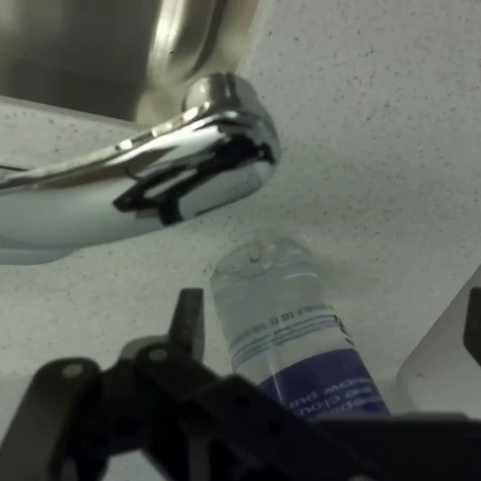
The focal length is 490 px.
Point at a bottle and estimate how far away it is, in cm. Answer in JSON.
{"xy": [268, 294], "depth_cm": 32.3}
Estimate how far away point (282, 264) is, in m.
0.333
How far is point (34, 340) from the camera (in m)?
0.344
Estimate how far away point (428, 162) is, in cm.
32.4
